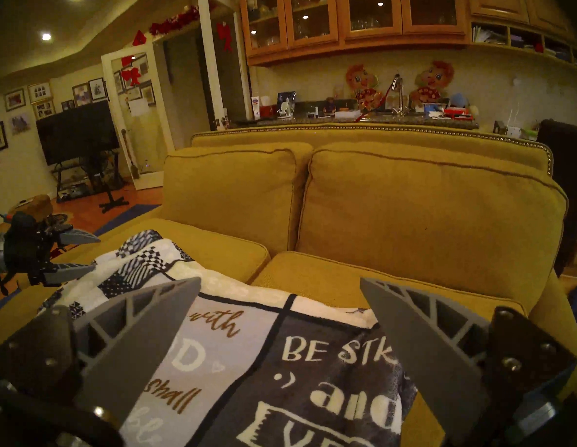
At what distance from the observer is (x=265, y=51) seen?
1.83 metres

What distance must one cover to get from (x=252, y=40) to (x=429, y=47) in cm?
143.4

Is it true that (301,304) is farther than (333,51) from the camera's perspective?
No

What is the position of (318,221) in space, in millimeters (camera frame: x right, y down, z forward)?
(79, -4, 635)

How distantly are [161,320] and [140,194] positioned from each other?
3.85 m

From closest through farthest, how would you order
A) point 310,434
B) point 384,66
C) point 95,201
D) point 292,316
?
point 310,434 → point 292,316 → point 384,66 → point 95,201

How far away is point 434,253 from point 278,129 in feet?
2.22

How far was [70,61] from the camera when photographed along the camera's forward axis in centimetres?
302.1

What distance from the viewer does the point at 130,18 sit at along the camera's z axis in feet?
7.80

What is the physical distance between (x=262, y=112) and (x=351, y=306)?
82.14 inches

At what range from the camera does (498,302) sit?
41.4 cm

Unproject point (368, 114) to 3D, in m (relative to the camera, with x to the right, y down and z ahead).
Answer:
(0.592, -0.792, 1.672)

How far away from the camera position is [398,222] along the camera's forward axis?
519mm

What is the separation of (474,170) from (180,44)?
401.9cm

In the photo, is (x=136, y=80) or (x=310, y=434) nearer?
(x=310, y=434)

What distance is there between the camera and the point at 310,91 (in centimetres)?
209.7

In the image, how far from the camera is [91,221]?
8.554 feet

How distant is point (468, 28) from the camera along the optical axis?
1.12 metres

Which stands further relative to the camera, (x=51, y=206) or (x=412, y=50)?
(x=51, y=206)

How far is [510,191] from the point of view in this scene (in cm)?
42.4

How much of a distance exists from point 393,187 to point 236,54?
2328mm

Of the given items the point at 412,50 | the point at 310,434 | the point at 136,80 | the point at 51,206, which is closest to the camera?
the point at 310,434

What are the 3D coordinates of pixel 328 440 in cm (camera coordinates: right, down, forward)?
(3.6, 19.4, 18.6)
